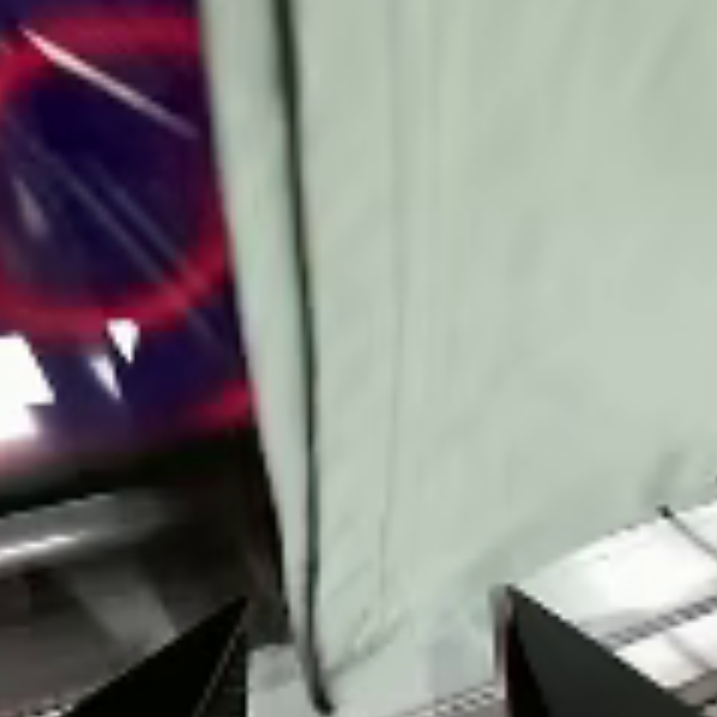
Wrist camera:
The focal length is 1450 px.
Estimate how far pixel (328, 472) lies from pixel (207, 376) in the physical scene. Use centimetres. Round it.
About 4 cm.

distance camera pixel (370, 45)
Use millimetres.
About 191 mm.

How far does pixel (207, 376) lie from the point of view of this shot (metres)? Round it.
About 0.20 m.

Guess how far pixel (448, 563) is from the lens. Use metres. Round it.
About 0.28 m.

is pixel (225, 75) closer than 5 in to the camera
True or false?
False.

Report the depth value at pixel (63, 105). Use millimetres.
About 165 mm.

